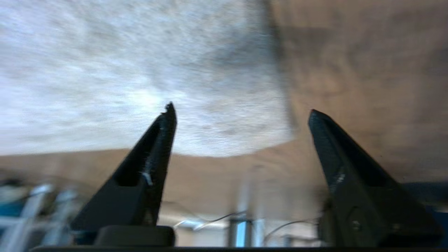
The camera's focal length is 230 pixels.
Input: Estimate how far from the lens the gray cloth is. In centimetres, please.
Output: Approx. 20.2 cm.
